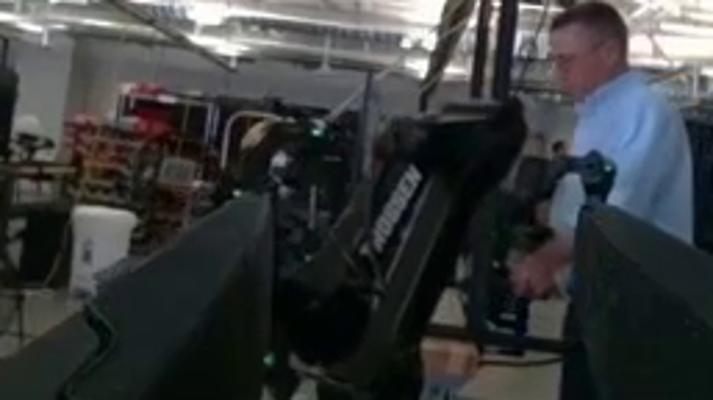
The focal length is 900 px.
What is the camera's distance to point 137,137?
5.068m

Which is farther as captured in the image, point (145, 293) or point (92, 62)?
point (92, 62)

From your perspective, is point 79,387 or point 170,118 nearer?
point 79,387

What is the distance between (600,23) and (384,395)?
1.929 meters

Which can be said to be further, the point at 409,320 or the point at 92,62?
the point at 92,62

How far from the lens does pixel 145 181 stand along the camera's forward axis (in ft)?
16.357

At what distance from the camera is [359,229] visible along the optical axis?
0.753m

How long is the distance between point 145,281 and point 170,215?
499.6 cm

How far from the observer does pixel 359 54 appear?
5.267m

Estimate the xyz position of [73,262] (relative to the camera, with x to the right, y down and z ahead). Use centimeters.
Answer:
(-149.2, 32.0, 481.3)

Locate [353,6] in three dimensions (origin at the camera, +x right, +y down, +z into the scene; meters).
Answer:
(-0.018, -1.151, 5.278)

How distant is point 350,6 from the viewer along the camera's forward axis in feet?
17.325

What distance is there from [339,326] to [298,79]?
15.291 feet

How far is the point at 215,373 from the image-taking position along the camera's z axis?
0.078 metres

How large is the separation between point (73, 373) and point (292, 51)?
5309mm

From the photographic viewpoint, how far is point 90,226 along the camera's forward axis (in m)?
4.694

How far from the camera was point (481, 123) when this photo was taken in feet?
2.650
